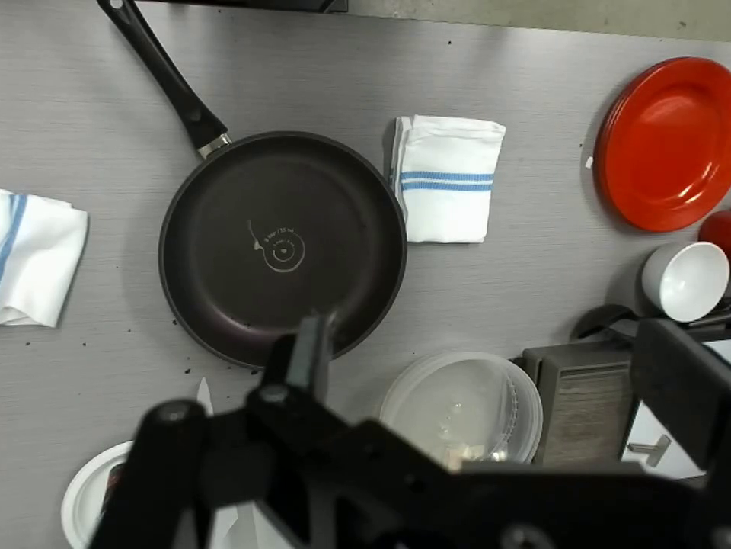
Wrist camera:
Q: Estimate the distance between the camera and the spot at 455,345. A rough figure will do.
A: 85 cm.
Q: At what distance from the camera does the spot at 155,294 appear? A rough figure will do.
A: The depth is 72 cm.
Q: Is the spot at 426,306 nearer than 100 cm to the camera or not? Reply YES or NO.
A: YES
